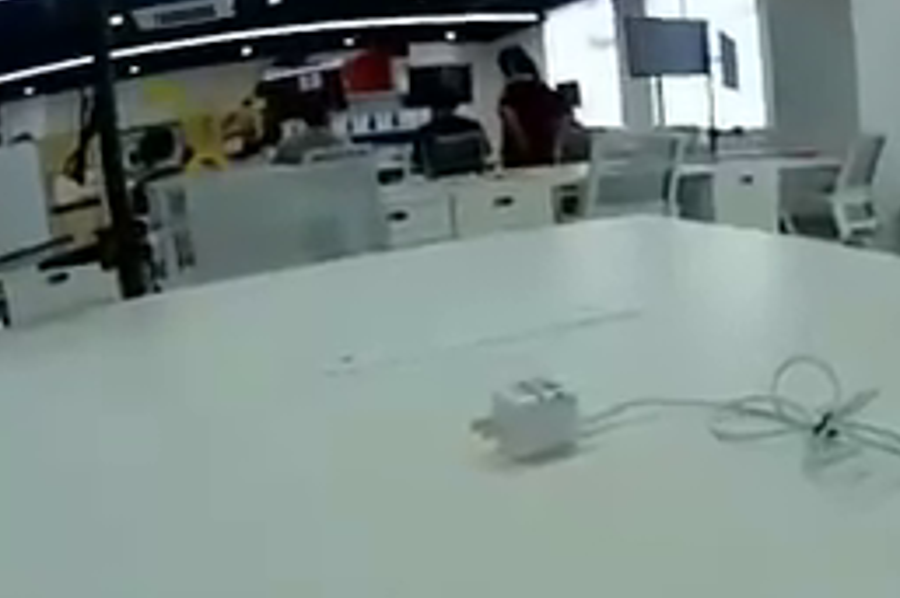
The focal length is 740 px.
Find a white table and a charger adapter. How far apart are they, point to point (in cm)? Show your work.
White table: at (19, 557), depth ≈ 33.5 cm
Charger adapter: at (534, 421), depth ≈ 40.2 cm
Difference in the image plane ≈ 29.0 cm
Depth difference = 40.2 - 33.5 = 6.7 cm
Total distance = √(difference in the image plane² + depth difference²) = √(29.0² + 6.7²) = 29.8 cm
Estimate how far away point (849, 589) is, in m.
0.260
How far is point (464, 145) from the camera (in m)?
4.353
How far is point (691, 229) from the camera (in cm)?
119.2
